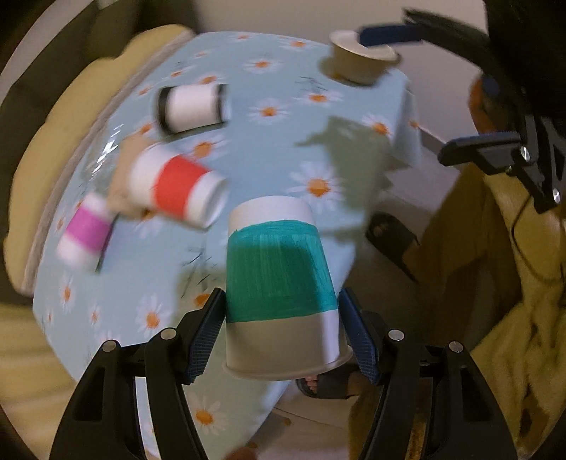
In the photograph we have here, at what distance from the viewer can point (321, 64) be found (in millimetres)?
291

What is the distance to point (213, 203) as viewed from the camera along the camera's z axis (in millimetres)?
205

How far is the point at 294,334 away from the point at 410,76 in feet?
2.763

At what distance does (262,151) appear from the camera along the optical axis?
250 millimetres

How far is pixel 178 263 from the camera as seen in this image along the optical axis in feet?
0.730

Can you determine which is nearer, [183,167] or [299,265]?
[299,265]

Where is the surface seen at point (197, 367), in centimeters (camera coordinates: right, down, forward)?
(-3.4, 5.0, 6.9)

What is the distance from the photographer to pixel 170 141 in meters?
0.261

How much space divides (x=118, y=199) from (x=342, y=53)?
352mm

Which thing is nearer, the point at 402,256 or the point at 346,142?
the point at 346,142

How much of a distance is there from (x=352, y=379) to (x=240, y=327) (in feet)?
1.827

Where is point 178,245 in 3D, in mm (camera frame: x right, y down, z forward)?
(-120, 10, 227)

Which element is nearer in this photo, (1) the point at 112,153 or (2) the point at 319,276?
(2) the point at 319,276

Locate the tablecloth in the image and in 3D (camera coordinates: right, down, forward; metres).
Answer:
(269,156), at (-0.018, -0.096, 0.248)

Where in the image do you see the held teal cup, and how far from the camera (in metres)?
(279, 280), 0.095 metres

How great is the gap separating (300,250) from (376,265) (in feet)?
1.977

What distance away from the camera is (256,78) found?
28.5 cm

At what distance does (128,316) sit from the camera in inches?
8.19

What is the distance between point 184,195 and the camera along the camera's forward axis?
0.597ft
